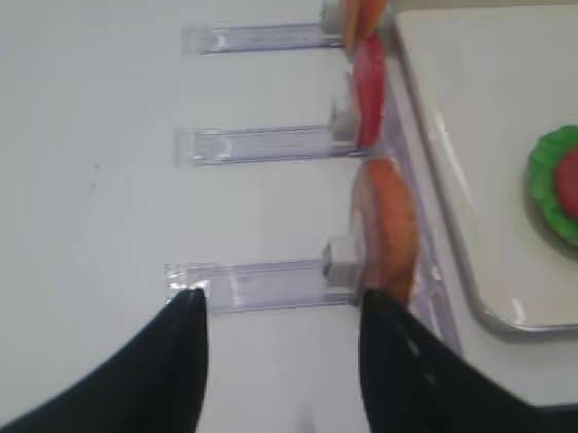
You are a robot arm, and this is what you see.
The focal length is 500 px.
In the depth comparison of the white table near 73,173 and the point at 277,333, the closer one is the point at 277,333.
The estimated depth of the tomato slice near 368,107 from the camera is 35.4 cm.
The point at 167,189 sits 38.8 cm from the camera.
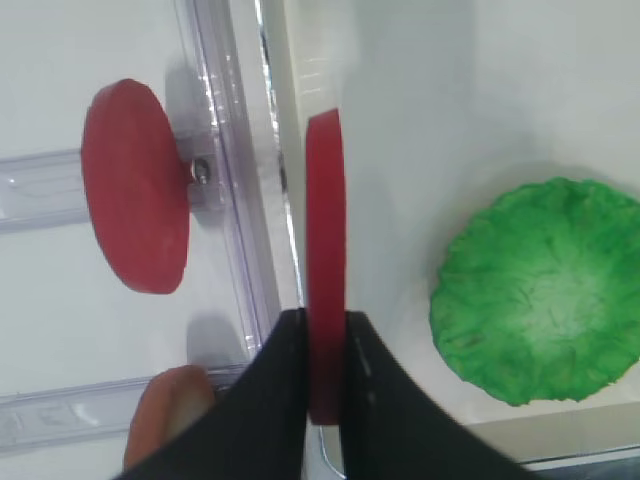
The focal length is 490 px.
In the depth comparison of the point at 586,180 and the smooth matt red tomato slice near 323,271, the closer one is the smooth matt red tomato slice near 323,271.
The estimated depth of the point at 394,315 from the camera is 26.1 cm.
The point at 36,25 sits 20.8 cm from the camera.
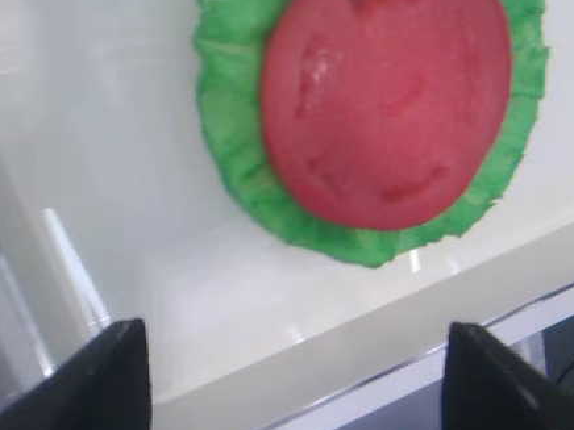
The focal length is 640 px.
In the depth comparison of the point at 157,351 and the point at 345,54, the closer one is the point at 345,54.
The estimated depth of the tomato slice near 386,79 from the camera is 18.0 cm.
The point at 520,345 sits 27.1 cm from the camera.
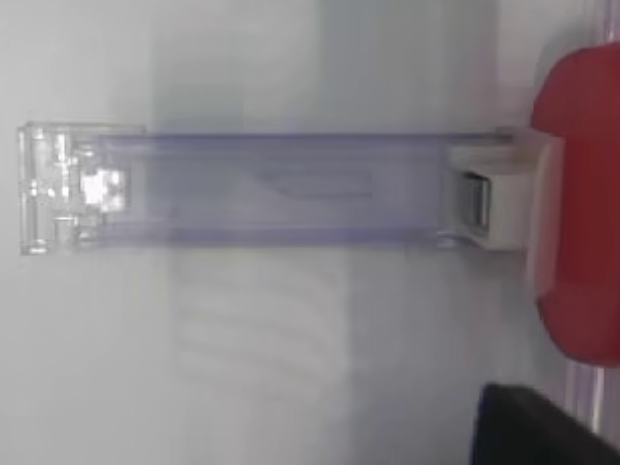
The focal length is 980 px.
The estimated depth of the point at 606,19 from the camera is 29.7 cm.
The point at 363,413 sits 31.7 cm from the camera.
